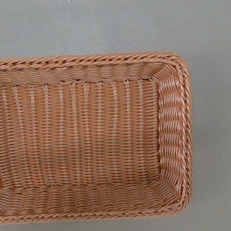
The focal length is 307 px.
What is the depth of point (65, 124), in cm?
50.0
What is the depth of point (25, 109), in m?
0.495
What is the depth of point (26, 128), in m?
0.499
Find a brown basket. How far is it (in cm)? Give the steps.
Position in the image: (176, 130)
Opposite edges: (69, 56), (77, 219)
Size in the image = √((77 - 69)² + (219 - 56)²) = 163 px
Real size ≈ 24.1 cm
Distance from the camera = focal length × real size / size in the image = 307 × 24.1 / 163 = 45.4 cm
